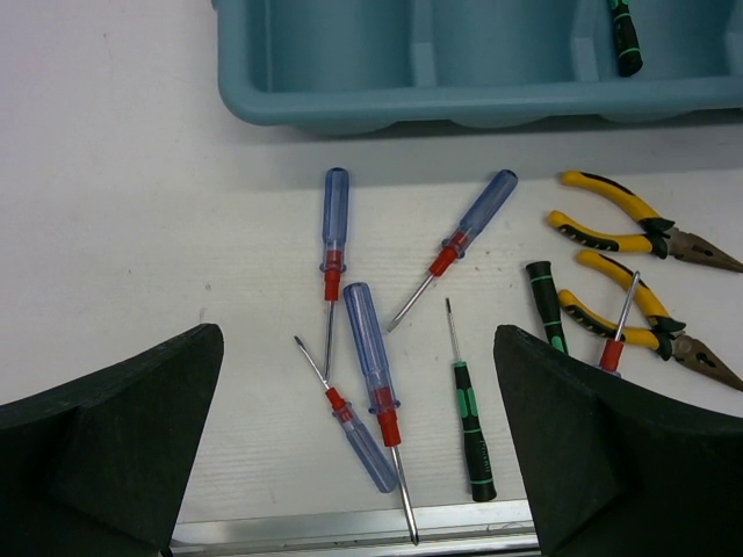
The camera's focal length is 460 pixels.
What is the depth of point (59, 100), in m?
0.363
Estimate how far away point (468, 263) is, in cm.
35.5
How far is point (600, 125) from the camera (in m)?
0.378
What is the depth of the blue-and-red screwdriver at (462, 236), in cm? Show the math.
Actual span: about 15.6 cm
Opposite edges: (388, 331), (512, 173)
Apparent span = sqrt((512 - 388)^2 + (331 - 173)^2) = 201 px
Depth = focal length * actual span / apparent span = 460 * 15.6 / 201 = 35.7 cm
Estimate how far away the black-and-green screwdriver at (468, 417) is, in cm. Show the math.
Actual span: about 14.4 cm
Opposite edges: (445, 302), (485, 500)
Apparent span = sqrt((485 - 445)^2 + (500 - 302)^2) = 202 px
Depth = focal length * actual span / apparent span = 460 * 14.4 / 202 = 32.8 cm
